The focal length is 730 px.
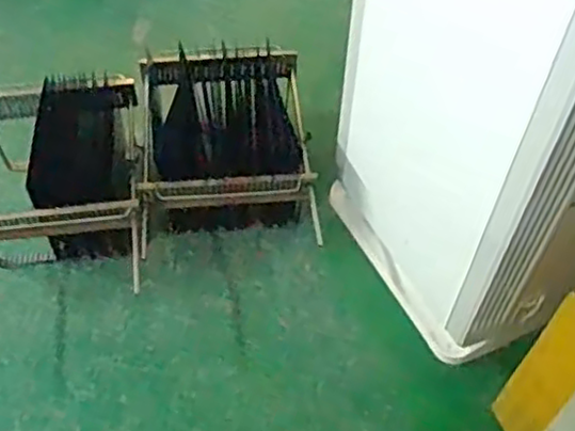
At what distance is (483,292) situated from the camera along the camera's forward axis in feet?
5.035

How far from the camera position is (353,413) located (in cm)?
174.3

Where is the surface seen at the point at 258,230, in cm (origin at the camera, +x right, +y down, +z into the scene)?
(-8.0, 4.3, 201.1)

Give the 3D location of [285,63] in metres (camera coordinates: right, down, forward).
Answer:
(-0.006, -0.421, 2.017)

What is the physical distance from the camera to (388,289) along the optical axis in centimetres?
184.5

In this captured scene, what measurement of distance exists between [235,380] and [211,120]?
67.2cm

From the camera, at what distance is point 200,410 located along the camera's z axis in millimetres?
1686

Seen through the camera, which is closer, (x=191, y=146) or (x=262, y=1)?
(x=191, y=146)

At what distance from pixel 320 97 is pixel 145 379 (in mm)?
1035

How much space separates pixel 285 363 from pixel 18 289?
696 millimetres

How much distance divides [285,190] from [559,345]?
2.409 feet

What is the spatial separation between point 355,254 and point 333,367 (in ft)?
0.986

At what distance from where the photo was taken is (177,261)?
1.924 metres

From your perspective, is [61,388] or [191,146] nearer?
[61,388]

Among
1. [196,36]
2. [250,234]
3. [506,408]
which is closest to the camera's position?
[506,408]

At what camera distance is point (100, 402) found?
1685 millimetres

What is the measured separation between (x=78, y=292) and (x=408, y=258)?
83.8cm

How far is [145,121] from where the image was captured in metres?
1.907

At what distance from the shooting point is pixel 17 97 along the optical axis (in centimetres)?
194.5

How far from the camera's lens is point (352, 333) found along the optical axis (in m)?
1.879

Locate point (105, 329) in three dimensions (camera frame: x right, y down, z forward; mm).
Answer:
(-456, 284, 1812)

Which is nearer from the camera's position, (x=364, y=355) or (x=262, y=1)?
(x=364, y=355)

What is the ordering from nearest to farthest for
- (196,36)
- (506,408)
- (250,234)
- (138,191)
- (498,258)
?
(498,258), (506,408), (138,191), (250,234), (196,36)
